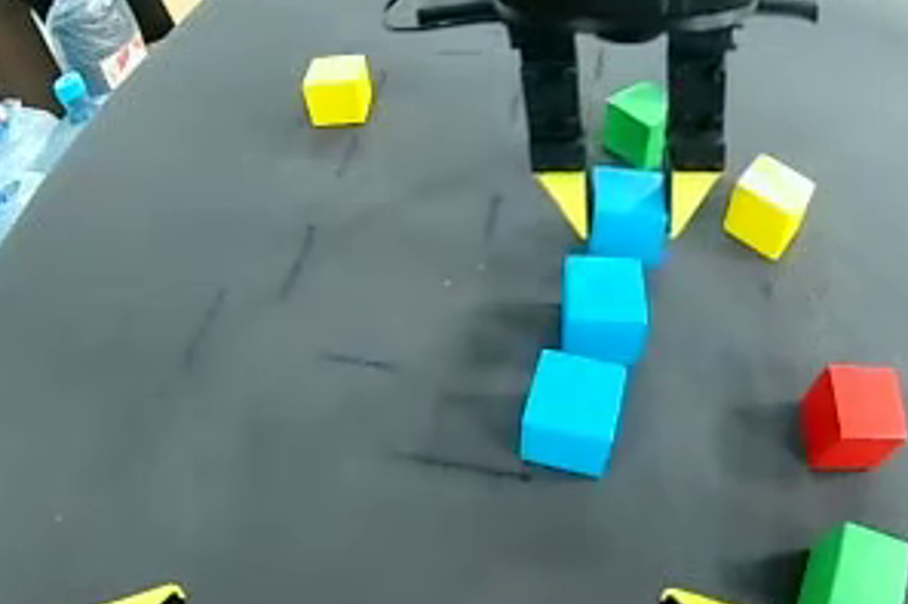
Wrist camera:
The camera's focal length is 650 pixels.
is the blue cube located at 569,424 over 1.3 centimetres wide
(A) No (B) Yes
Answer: B
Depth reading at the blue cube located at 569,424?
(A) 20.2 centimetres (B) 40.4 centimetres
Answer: A
